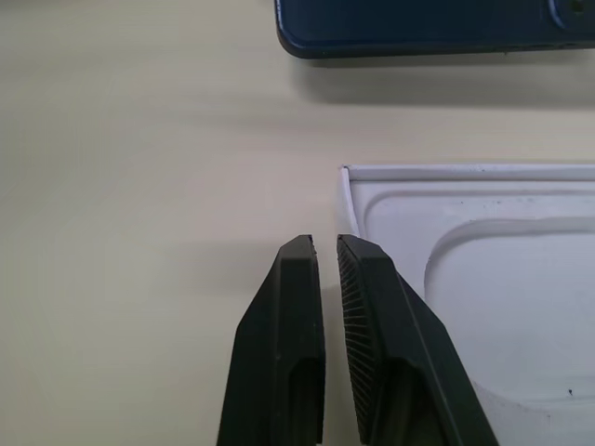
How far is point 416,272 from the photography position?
10.9 centimetres

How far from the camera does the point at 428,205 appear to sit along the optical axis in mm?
121

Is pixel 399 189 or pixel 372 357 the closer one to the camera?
pixel 372 357

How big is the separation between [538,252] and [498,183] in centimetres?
2.6

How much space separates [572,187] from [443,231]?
0.183 ft

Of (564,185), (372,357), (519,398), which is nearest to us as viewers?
(372,357)

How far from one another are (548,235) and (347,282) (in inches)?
3.41

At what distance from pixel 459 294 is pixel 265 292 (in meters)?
0.068

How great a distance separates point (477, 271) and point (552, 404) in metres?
0.039

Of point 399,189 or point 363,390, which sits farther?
point 399,189

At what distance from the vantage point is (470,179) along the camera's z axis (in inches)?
4.97

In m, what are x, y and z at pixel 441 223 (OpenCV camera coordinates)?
(0.048, 0.000, 0.118)

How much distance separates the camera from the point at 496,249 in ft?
0.392

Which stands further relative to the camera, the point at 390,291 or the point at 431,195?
the point at 431,195

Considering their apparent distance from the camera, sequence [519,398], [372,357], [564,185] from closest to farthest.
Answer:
[372,357], [519,398], [564,185]

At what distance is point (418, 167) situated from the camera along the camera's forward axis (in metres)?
0.122

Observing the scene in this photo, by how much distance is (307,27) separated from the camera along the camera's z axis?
0.146 metres

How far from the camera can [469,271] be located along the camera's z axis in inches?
4.53

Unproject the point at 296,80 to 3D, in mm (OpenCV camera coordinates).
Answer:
(2, -66, 171)

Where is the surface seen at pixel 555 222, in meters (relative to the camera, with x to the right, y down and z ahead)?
(0.090, 0.000, 0.124)

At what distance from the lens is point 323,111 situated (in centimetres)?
16.3

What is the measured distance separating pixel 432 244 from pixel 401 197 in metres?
0.019

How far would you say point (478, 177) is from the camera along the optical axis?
12.5 cm
